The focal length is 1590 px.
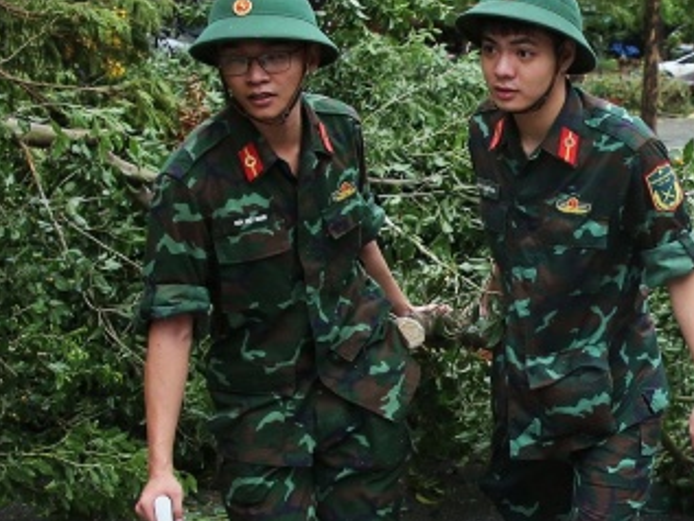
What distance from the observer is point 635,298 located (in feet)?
11.7

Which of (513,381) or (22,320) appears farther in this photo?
(22,320)

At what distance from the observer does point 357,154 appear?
355 cm

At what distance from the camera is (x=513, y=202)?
354 cm

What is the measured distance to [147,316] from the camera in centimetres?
328

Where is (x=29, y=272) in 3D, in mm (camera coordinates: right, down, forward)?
(-985, 38, 4962)

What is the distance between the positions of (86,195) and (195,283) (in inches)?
81.2

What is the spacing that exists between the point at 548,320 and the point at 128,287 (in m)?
2.17

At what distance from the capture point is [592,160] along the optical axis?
11.2 feet

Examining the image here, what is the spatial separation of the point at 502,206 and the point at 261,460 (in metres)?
0.79

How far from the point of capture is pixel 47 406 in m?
5.01

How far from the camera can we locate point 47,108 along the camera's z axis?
215 inches

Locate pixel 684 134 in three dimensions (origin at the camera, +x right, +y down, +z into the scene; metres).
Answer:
(5.14, -1.92, 24.22)

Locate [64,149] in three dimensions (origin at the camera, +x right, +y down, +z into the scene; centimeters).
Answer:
(-87, -34, 494)

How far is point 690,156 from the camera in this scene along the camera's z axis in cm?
522

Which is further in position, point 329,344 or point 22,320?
point 22,320

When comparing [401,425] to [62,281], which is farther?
[62,281]

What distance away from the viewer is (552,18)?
333 centimetres

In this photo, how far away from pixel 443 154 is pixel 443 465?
3.79 feet

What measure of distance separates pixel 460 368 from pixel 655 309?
2.21 ft

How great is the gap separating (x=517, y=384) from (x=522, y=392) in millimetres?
25
